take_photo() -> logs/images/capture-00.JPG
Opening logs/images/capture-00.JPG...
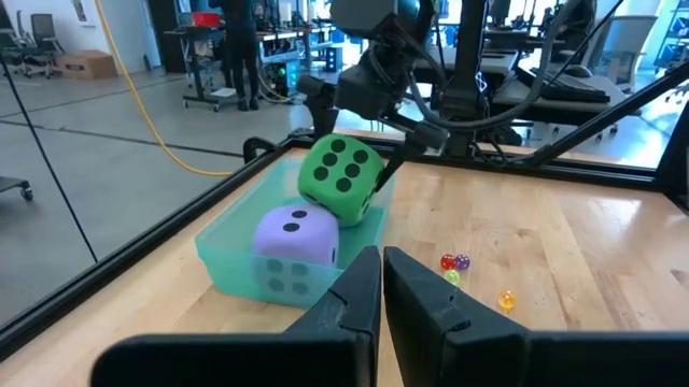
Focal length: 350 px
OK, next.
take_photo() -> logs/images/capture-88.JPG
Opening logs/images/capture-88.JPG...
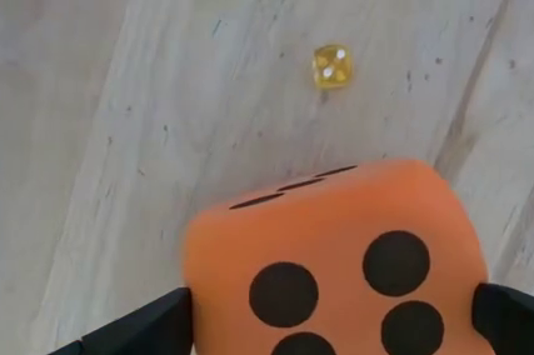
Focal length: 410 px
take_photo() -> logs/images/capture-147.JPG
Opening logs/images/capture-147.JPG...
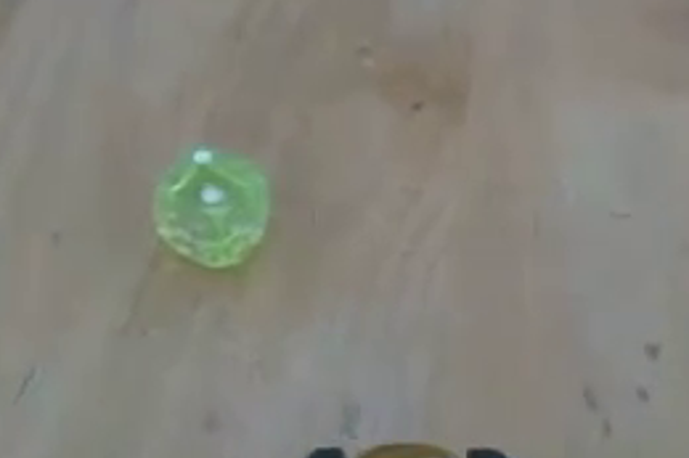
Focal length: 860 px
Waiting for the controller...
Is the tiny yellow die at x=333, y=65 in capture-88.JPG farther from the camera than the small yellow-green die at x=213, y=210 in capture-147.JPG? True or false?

true

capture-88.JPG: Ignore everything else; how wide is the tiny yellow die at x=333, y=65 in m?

about 0.014 m

